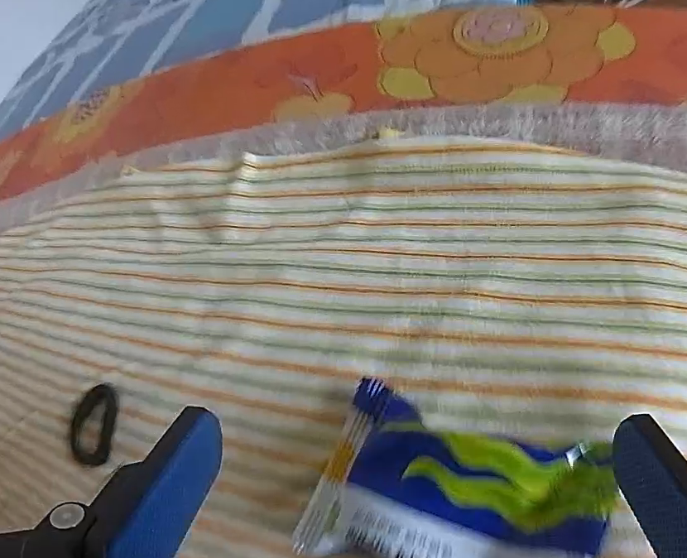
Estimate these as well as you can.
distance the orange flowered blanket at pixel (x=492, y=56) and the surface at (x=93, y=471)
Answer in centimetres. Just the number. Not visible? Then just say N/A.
31.4
